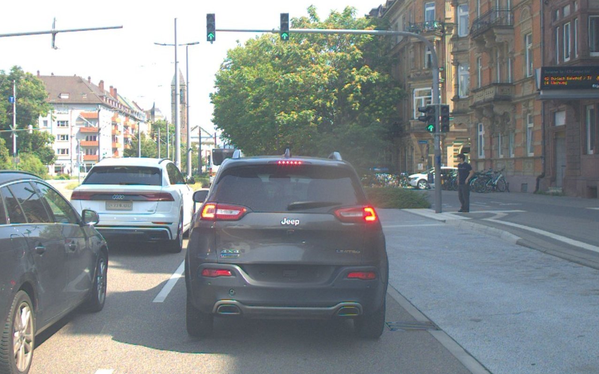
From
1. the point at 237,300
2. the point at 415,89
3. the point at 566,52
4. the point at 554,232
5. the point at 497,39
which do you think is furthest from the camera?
the point at 415,89

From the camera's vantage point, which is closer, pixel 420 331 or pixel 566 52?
pixel 420 331

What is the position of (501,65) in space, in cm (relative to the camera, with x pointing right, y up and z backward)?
(1093, 630, -4154)

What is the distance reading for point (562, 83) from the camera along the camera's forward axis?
16.1m

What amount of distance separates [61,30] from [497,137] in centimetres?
2720

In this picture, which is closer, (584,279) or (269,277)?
(269,277)

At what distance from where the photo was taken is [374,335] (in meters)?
6.89

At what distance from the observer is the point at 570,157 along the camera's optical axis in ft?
106

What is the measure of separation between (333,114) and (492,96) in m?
28.1

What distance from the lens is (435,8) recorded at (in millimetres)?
61661

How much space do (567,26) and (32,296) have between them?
28604 millimetres

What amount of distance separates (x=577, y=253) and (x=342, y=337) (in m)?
6.98

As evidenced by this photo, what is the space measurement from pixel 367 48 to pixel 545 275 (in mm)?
59408

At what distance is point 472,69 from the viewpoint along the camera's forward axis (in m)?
46.6

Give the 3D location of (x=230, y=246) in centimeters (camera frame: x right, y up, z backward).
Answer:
(-57, -47, -630)

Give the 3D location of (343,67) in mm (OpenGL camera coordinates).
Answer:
(3671, 9406, -62833)

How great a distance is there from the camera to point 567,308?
322 inches

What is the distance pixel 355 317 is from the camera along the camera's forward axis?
22.7 ft

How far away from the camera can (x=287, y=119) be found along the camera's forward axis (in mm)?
62007

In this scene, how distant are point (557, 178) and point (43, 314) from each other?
1273 inches

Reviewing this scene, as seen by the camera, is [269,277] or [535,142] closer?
[269,277]

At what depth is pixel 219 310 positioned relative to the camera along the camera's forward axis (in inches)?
249

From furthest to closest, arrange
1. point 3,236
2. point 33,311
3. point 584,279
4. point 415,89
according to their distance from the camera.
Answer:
1. point 415,89
2. point 584,279
3. point 33,311
4. point 3,236
